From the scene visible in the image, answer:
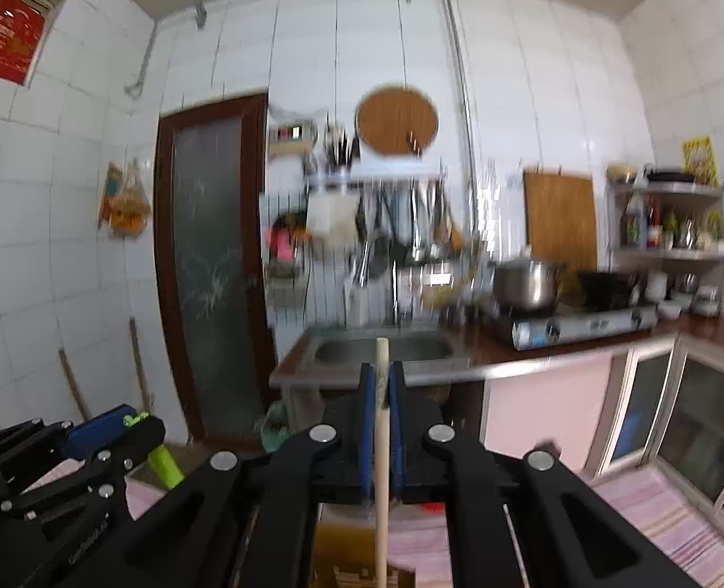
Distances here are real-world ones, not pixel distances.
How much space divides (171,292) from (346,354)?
104.8cm

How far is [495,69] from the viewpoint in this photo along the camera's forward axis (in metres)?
1.230

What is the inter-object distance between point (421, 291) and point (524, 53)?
142.9 centimetres

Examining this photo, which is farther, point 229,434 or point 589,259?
point 229,434

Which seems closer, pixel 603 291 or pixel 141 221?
pixel 603 291

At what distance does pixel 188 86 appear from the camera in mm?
1284

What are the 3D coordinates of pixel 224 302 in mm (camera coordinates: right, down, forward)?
(-669, 41, 1471)

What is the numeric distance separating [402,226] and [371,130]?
45.9cm

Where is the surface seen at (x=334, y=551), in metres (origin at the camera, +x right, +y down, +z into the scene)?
(-0.023, 0.185, 0.177)

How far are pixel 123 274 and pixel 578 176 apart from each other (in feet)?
8.160

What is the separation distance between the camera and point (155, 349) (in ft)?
4.976

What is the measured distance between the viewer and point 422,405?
9.2cm

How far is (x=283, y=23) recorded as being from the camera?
1218mm

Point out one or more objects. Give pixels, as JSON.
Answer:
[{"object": "wooden chopstick", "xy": [382, 466]}]

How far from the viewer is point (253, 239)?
1402mm

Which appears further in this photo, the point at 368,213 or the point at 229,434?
the point at 229,434

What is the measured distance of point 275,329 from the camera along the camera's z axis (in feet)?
4.776

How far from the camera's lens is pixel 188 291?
1473 millimetres
